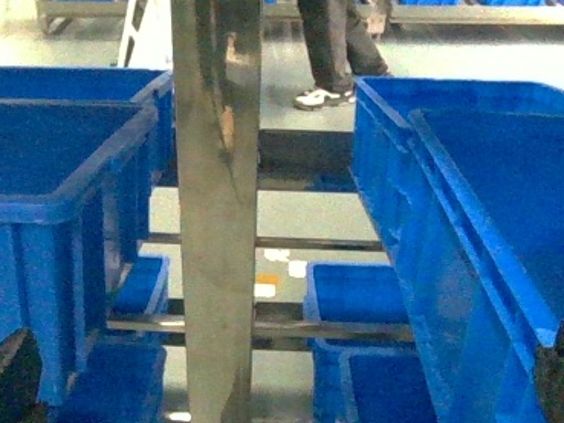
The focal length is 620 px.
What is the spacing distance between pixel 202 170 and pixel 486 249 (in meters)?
0.19

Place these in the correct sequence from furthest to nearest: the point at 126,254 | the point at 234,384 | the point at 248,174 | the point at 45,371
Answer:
1. the point at 126,254
2. the point at 45,371
3. the point at 234,384
4. the point at 248,174

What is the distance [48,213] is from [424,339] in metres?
0.30

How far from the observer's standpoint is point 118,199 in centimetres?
57.2

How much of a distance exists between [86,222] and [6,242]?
71 mm

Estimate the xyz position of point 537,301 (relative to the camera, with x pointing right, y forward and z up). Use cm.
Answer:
(13.0, 32.6, -4.6)

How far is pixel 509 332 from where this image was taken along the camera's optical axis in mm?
329

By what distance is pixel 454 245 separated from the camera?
448mm

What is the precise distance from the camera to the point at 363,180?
84.6 cm

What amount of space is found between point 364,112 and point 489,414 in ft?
1.89

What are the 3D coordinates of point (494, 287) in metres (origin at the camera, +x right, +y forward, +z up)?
(0.122, 0.365, -0.044)

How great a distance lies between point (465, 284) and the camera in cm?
41.6

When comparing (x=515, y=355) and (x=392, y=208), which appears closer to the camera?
(x=515, y=355)

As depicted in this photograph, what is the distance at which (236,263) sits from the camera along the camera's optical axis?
310 mm

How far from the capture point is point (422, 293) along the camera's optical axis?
0.54 metres

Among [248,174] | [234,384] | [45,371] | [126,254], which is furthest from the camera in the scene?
[126,254]

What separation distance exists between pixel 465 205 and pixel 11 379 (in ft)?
1.27

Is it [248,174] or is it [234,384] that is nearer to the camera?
[248,174]

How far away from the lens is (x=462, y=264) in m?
0.43

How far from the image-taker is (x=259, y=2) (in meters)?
0.25

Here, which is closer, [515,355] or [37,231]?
[515,355]

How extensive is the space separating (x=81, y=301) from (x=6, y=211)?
0.10 metres

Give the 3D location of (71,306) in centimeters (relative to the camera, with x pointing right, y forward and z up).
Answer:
(-15.7, 45.2, -7.1)
